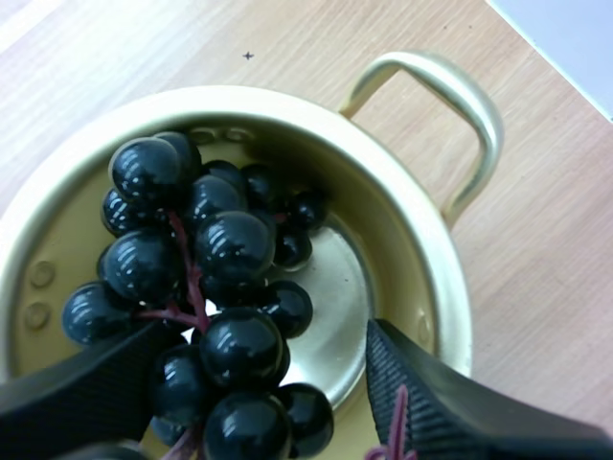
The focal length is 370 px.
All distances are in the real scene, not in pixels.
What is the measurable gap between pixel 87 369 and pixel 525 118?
217mm

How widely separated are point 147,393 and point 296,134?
0.091 meters

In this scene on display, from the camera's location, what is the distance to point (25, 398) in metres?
0.064

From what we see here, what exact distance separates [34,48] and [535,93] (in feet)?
0.917

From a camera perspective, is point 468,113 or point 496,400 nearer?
point 496,400

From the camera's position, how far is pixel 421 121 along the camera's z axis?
19.6cm

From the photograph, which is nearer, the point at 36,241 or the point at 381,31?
the point at 36,241

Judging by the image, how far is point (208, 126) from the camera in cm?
13.2

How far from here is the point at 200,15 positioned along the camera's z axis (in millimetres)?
208

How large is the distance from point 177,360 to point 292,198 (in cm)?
8.2

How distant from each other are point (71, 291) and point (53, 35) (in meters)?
0.158

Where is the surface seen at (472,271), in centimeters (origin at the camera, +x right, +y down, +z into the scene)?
(8.3, 1.9, 18.7)

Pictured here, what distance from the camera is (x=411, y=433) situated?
0.080 m

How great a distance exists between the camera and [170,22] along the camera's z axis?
20.9cm

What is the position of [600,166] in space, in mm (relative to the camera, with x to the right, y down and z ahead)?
(149, -35, 188)

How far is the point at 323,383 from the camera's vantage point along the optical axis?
18.3 centimetres

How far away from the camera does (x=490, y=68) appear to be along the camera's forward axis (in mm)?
197

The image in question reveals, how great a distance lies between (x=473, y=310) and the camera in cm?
18.5

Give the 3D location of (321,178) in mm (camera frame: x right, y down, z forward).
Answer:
(5, -23, 153)

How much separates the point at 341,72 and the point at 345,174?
9.5 cm

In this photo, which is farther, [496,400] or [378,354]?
[378,354]

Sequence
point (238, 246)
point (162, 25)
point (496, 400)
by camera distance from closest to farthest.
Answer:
point (496, 400), point (238, 246), point (162, 25)

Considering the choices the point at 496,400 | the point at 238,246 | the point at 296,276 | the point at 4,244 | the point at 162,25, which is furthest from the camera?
the point at 162,25
